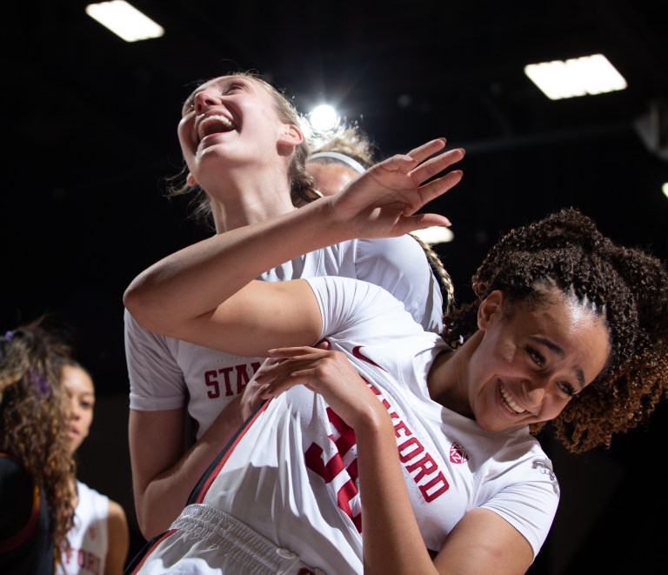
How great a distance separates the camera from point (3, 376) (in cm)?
308

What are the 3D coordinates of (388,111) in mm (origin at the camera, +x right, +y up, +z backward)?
(311, 1004, -5449)

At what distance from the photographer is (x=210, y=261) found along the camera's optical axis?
1377 millimetres

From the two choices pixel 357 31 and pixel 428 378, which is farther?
pixel 357 31

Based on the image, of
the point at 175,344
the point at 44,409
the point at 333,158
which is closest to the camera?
the point at 175,344

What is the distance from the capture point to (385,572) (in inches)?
50.0

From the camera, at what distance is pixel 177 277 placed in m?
1.39

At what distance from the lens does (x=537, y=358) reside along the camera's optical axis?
4.78 feet

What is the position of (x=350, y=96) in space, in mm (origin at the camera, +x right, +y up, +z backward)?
(90, 1018, -5070)

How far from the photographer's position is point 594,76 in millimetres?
4594

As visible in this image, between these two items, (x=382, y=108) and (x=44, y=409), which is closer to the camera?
(x=44, y=409)

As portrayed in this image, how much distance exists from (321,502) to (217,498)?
0.15 meters

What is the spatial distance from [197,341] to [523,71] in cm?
376

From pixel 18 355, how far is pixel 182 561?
200 centimetres

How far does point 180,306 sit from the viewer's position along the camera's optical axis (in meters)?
1.39

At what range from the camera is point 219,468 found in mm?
1417

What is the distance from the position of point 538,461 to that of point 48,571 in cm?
179

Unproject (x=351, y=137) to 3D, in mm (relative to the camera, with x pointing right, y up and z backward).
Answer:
(53, 444, -2812)

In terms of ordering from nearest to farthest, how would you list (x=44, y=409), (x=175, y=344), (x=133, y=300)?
(x=133, y=300) < (x=175, y=344) < (x=44, y=409)

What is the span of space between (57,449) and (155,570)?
1.90m

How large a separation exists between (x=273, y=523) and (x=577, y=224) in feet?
2.33

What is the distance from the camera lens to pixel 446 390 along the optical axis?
154 centimetres

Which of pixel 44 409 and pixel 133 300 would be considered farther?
pixel 44 409
